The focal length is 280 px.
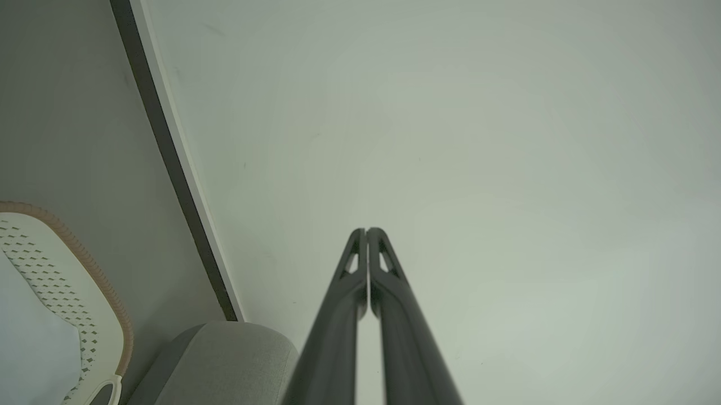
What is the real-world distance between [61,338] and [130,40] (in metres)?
0.55

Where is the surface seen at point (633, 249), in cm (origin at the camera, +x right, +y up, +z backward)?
(75.0, -9.9, -73.2)

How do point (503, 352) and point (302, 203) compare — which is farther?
point (503, 352)

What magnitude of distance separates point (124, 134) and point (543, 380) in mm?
1586

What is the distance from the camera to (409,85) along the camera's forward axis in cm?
56.1

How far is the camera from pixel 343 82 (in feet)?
1.85

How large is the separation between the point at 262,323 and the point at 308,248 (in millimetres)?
402

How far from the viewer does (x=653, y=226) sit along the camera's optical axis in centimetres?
69.0

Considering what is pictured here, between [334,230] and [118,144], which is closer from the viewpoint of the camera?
[118,144]

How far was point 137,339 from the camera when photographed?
1.928 feet

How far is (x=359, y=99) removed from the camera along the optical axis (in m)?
0.58

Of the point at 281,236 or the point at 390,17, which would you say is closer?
the point at 390,17

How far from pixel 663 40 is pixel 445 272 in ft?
2.25

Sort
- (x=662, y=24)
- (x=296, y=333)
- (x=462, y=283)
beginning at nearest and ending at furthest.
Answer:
(x=662, y=24) → (x=462, y=283) → (x=296, y=333)

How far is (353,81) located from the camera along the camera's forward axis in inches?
22.11

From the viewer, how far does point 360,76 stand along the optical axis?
55.6 cm

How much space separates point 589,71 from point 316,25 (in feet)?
1.77

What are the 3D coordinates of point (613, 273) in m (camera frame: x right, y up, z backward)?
(0.737, -0.174, -0.780)

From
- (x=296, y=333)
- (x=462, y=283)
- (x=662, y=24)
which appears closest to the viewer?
(x=662, y=24)

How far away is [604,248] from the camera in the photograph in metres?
0.74

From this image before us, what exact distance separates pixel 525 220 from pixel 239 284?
2.819 feet

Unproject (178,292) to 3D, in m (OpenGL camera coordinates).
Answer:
(-0.490, -0.212, -0.721)

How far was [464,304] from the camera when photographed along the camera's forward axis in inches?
34.62
